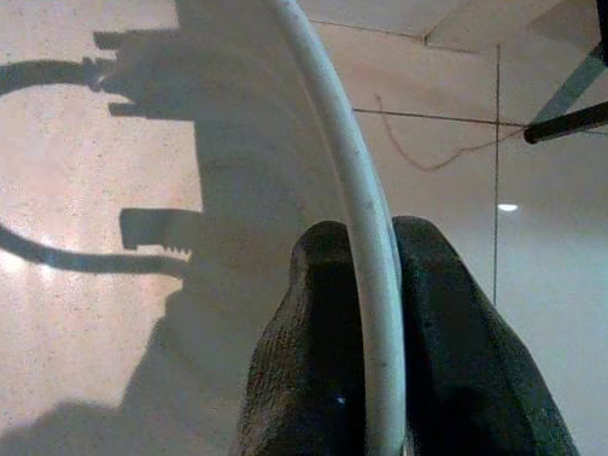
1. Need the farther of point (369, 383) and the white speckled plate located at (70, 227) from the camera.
The white speckled plate located at (70, 227) is the more distant one.
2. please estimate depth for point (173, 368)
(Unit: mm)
Point (173, 368) sits about 140 mm away.
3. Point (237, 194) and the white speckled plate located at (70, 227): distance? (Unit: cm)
Straight line: 5.2 cm.
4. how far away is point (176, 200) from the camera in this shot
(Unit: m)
0.139 m from the camera.
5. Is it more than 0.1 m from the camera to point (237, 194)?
yes
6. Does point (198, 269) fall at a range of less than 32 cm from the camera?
yes
